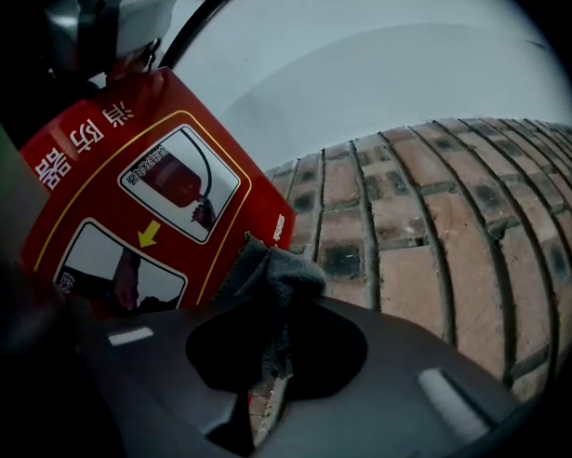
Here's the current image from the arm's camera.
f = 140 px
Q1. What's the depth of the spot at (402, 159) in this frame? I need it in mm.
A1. ~151mm

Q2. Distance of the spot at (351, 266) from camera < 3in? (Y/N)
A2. N

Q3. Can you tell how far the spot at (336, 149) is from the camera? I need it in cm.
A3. ~24.9cm

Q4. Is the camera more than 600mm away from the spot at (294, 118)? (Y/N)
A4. N

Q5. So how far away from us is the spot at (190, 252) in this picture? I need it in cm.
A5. ~7.1cm

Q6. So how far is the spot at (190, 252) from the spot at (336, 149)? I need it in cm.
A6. ~29.3cm

